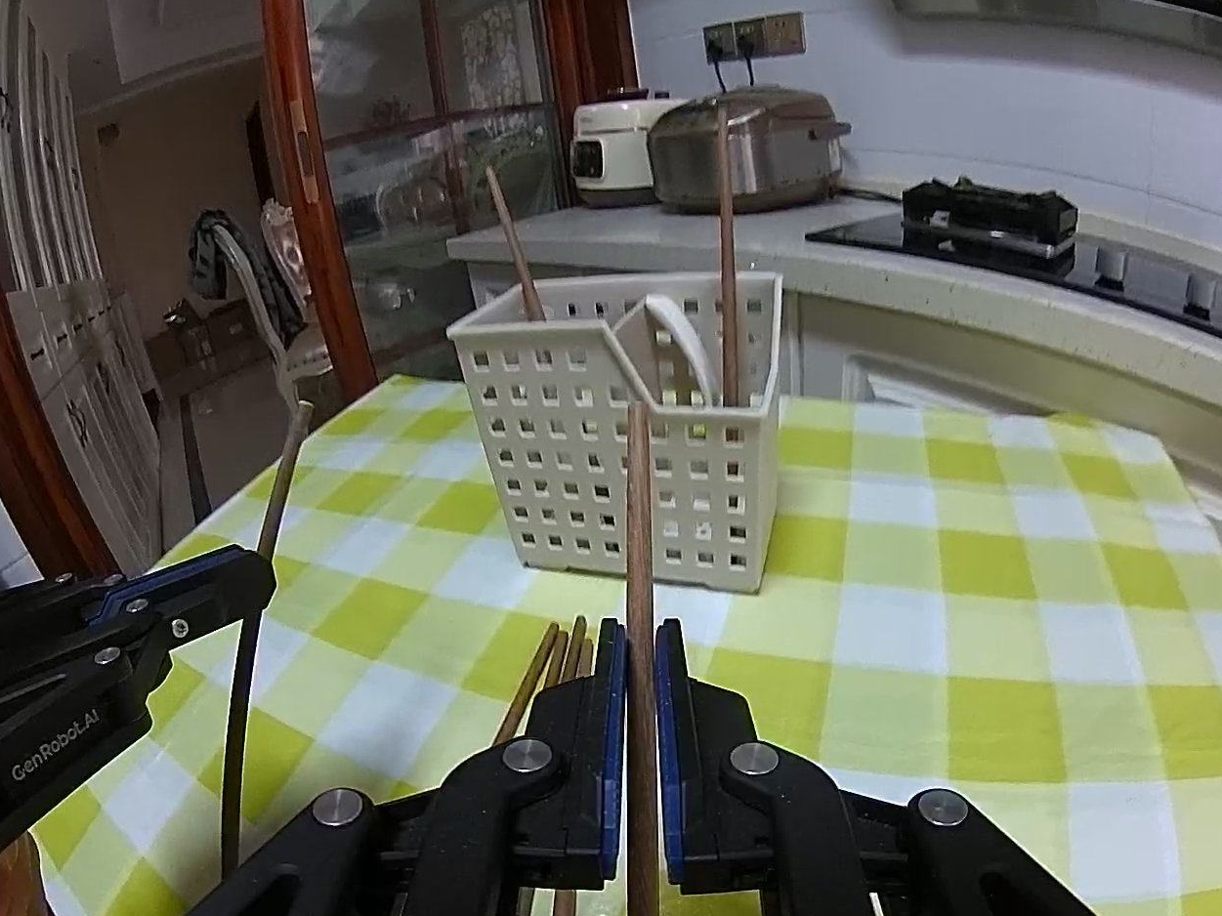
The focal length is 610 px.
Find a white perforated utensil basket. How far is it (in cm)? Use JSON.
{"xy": [550, 387], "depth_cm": 27.5}
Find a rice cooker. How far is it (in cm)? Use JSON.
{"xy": [611, 167], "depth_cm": 104.4}
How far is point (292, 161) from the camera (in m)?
0.908
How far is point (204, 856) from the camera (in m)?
0.189
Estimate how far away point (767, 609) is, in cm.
30.0
